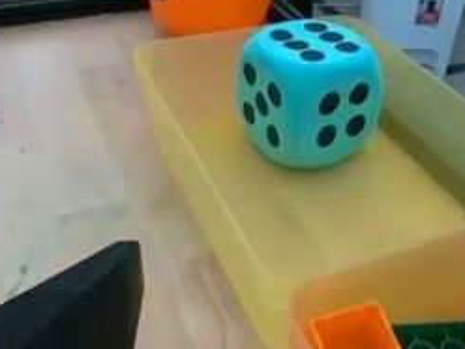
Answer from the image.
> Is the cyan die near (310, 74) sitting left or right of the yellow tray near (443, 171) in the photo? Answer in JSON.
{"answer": "left"}
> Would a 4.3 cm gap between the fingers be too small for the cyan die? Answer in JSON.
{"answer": true}
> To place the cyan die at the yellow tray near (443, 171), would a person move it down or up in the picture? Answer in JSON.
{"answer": "down"}
